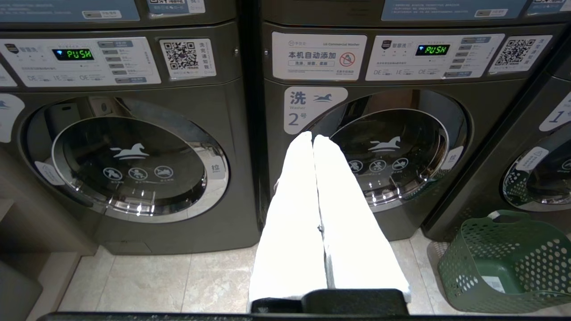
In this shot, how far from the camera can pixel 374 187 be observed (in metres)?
1.026

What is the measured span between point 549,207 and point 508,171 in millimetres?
330

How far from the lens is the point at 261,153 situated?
946mm

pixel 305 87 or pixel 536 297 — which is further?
pixel 536 297

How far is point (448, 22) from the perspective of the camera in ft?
1.890

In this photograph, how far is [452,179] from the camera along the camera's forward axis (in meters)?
1.039

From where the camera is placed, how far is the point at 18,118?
27.54 inches

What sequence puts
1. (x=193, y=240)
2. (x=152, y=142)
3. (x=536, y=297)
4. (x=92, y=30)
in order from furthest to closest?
(x=193, y=240) → (x=536, y=297) → (x=152, y=142) → (x=92, y=30)

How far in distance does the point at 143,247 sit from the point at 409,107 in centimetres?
114.3

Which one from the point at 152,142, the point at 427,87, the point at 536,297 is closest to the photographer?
the point at 427,87

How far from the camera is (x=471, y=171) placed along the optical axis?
3.353ft

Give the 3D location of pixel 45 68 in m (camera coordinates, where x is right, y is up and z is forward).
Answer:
(-0.490, 0.194, 0.597)

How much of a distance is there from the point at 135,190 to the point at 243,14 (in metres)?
0.649

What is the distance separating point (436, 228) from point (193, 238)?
1.043m

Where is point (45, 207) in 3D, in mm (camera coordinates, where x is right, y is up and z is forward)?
(-849, -153, 1033)

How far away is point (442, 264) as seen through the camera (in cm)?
122.1

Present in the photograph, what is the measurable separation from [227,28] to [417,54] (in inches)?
15.70

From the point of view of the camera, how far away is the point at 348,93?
69.6 cm

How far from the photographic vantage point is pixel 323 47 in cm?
60.9

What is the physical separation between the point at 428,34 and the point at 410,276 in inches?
40.09

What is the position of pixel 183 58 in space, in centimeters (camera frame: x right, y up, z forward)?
(-21.5, 22.0, 61.3)

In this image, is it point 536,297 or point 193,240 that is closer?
point 536,297

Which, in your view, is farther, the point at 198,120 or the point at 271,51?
the point at 198,120
